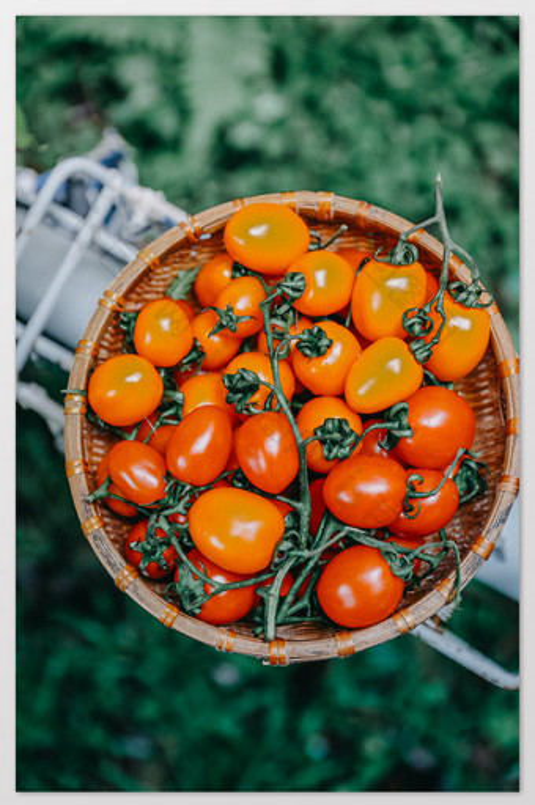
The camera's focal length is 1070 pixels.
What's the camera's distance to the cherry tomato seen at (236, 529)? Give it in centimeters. About 47.0 centimeters
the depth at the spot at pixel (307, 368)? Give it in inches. About 19.7 inches
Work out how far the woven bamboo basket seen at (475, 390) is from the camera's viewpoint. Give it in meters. About 0.543 meters
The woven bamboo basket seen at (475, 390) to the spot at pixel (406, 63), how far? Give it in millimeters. About 173 millimeters
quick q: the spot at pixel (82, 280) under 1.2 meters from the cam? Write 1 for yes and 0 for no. 1
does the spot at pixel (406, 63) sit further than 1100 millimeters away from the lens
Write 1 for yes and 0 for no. 0
